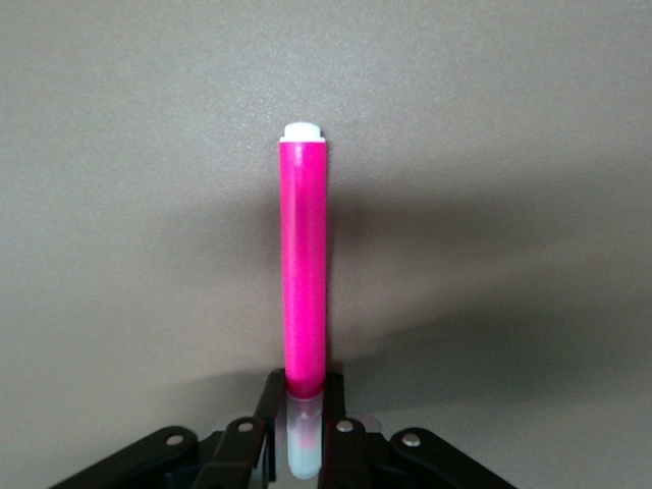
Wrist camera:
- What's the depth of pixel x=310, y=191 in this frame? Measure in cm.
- approx. 12.2 cm
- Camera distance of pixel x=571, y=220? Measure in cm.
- approx. 13.6 cm
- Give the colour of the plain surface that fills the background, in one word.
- Grey
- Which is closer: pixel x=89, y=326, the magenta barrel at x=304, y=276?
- the magenta barrel at x=304, y=276
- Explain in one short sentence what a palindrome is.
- A palindrome is a word or phrase that reads the same forwards and backwards.
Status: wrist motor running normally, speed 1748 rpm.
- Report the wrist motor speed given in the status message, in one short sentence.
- The wrist motor speed is 1748 rpm.
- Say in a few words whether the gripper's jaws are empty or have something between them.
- Something between them
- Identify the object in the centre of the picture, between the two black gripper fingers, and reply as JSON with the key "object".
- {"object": "marker pen"}
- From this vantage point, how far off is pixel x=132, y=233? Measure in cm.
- approx. 14.7 cm
